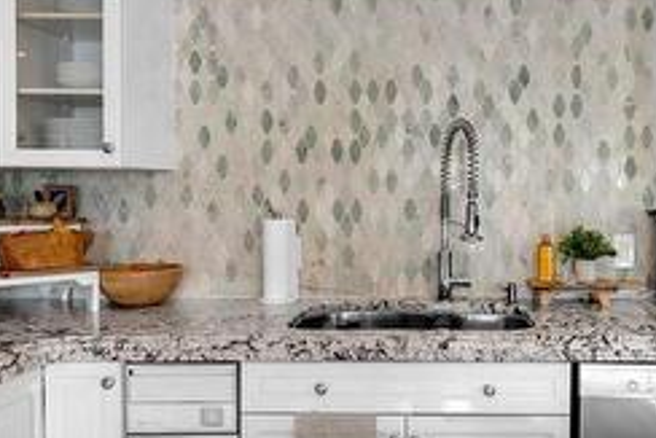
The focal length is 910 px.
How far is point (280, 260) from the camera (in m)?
3.04
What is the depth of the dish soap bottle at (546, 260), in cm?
309.2
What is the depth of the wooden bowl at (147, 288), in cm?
294.7
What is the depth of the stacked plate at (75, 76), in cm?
278.3
